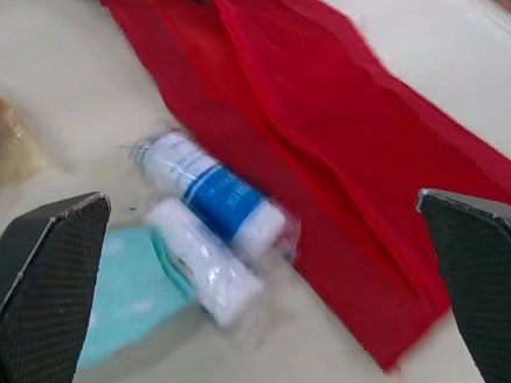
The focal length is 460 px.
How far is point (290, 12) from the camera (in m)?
0.375
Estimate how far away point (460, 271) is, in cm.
8.7
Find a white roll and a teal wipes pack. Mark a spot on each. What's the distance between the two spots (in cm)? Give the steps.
White roll: at (228, 287), depth ≈ 21.4 cm
Teal wipes pack: at (142, 290), depth ≈ 20.1 cm
Difference in the image plane ≈ 3.8 cm
Depth difference = 21.4 − 20.1 = 1.3 cm
Straight-line distance = √(difference in the image plane² + depth difference²) = √(3.8² + 1.3²) = 4.0 cm
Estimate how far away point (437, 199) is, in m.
0.096
